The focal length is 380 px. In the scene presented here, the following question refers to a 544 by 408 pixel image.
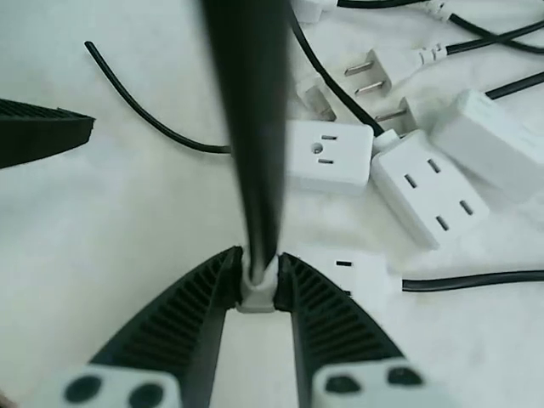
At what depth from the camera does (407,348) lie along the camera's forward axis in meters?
0.173

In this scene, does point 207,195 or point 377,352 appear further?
point 207,195

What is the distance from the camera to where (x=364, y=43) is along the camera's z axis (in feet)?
0.703

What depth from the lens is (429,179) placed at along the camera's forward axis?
17.4cm

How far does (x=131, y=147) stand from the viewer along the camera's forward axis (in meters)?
0.213

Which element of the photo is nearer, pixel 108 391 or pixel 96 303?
pixel 108 391

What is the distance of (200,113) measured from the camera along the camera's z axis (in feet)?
0.701

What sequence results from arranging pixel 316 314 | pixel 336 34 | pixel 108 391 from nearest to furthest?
pixel 108 391 < pixel 316 314 < pixel 336 34

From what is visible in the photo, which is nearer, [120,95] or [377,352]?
[377,352]

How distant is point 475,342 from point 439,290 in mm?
27

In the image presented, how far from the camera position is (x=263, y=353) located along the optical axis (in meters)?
0.179

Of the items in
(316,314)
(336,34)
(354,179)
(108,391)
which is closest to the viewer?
(108,391)

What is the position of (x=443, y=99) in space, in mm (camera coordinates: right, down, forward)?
(85, -54, 199)

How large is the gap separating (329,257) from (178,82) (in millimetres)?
131

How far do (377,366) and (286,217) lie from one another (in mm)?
119

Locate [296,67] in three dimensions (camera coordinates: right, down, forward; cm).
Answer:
(0.9, -7.6, 21.2)

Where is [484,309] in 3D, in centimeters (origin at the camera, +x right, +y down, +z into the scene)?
(9.3, 4.8, 17.3)

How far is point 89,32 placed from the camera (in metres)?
0.235

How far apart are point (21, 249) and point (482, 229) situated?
0.234m

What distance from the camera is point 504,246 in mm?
179

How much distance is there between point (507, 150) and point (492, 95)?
0.154 ft

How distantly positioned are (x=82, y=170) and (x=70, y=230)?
34mm

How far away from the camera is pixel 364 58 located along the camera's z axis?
212mm
